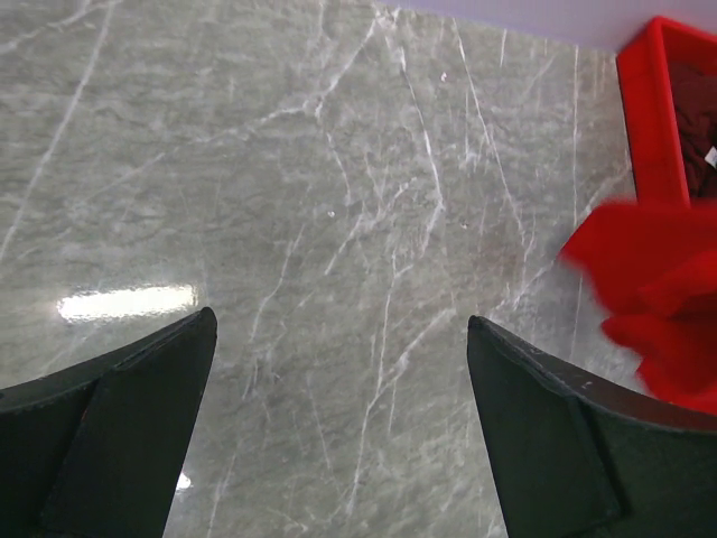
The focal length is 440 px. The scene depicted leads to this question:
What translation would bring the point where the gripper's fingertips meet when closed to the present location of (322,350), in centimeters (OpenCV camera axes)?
(-3.0, 6.3, 30.5)

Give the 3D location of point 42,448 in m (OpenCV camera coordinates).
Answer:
(-0.050, 0.028, 0.069)

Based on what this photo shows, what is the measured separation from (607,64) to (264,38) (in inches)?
22.69

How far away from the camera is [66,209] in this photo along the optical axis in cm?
37.9

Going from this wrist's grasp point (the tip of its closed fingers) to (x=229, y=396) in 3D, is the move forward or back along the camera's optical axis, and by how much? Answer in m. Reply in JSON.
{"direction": "forward", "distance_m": 0.263}

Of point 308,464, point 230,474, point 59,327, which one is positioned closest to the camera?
point 59,327

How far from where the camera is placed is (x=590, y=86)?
693mm

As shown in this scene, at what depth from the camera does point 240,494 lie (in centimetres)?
40.4

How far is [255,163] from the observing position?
1.490ft

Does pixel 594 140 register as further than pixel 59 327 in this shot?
Yes

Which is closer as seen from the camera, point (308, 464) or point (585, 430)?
point (585, 430)

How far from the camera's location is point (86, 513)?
0.081m

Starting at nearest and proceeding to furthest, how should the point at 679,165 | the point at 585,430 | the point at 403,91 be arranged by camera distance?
the point at 585,430 → the point at 403,91 → the point at 679,165

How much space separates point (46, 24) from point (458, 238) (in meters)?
0.472

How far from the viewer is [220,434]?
40.5 centimetres

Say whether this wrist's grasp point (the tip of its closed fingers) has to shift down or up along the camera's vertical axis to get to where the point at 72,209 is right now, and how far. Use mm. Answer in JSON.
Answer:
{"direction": "up", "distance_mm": 73}

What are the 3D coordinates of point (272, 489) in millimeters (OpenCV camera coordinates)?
(-80, 208, 416)

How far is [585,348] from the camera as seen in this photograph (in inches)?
23.94

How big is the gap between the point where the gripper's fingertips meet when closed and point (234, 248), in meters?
0.309

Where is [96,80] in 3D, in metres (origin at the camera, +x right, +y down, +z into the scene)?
(-0.242, -0.178, 0.403)

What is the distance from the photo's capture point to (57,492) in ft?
0.240

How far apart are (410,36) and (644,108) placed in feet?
1.323

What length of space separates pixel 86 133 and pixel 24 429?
410 millimetres

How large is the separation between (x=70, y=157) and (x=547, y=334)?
576mm

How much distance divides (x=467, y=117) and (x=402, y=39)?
0.129 meters

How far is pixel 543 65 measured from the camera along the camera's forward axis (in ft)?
2.147

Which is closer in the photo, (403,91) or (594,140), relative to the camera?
(403,91)
